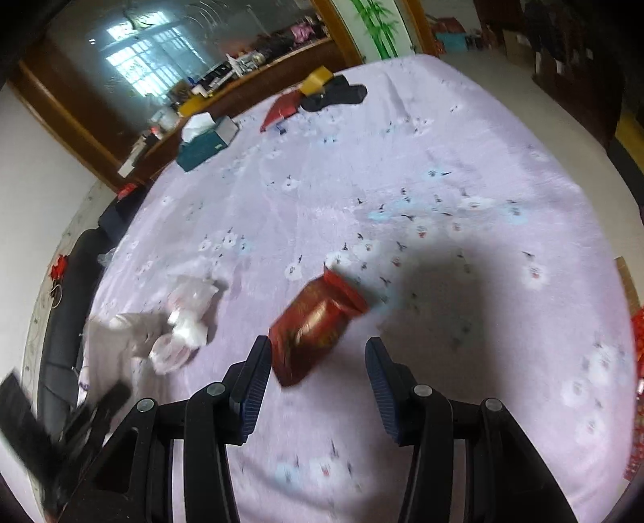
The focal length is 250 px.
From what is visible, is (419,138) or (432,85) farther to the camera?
(432,85)

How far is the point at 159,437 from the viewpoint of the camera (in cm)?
5.5

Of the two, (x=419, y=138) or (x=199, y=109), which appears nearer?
(x=419, y=138)

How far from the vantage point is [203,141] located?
43.0cm

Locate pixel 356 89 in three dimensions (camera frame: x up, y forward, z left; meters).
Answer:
(0.294, 0.298, -0.061)

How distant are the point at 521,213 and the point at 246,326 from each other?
0.232m

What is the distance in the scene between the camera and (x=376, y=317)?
0.495ft

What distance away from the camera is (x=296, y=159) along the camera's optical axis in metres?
0.287

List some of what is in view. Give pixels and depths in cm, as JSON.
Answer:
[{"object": "red foil packet", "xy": [316, 326], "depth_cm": 13.7}]

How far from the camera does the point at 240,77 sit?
1.945ft

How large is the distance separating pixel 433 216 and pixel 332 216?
86 millimetres

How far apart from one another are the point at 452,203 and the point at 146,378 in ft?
1.200

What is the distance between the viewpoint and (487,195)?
148 mm

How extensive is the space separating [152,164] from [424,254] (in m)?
1.260

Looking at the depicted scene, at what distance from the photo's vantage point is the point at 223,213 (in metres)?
0.305

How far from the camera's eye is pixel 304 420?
138 millimetres

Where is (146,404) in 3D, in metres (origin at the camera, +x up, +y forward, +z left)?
(-0.044, 0.062, 0.059)

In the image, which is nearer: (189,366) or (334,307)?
(334,307)
